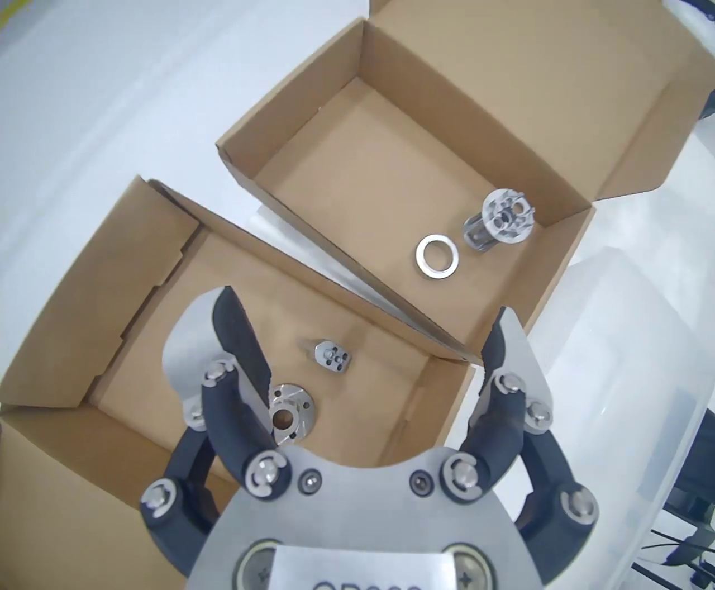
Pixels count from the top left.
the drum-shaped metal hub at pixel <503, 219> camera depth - 10.3 inches.
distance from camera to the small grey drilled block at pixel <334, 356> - 10.2 inches.
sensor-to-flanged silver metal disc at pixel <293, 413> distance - 10.0 inches.
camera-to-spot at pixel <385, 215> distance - 11.4 inches.
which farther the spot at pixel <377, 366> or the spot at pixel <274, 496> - The spot at pixel <377, 366>.
